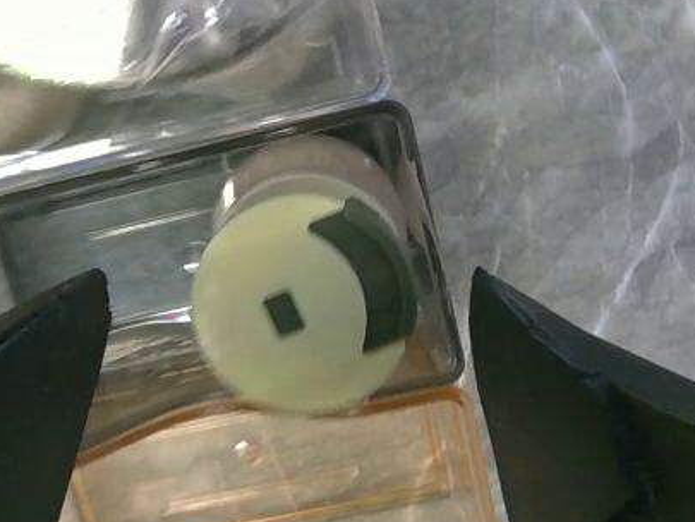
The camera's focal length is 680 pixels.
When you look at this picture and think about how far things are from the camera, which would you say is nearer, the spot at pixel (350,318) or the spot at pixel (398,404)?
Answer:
spot at pixel (350,318)
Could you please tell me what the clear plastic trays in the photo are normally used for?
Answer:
Holding or organising small items
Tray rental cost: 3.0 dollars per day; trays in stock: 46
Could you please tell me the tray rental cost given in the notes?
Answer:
3.0 dollars per day
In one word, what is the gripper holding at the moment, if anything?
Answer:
Nothing
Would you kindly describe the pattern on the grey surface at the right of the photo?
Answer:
Marble-like pale veins
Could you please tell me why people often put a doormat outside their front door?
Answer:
People use a doormat to wipe dirt off their shoes before going inside.
